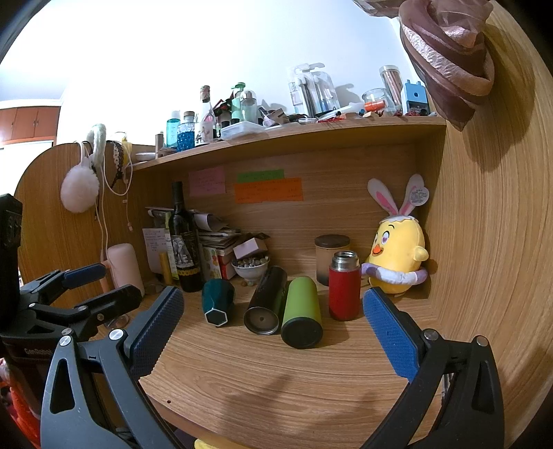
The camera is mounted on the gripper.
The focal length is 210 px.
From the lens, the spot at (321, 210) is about 22.4 inches away.
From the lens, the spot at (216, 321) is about 14.8 inches away.
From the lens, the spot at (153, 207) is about 22.9 inches away.
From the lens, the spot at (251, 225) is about 25.6 inches away.
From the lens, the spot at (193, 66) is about 23.7 inches away.
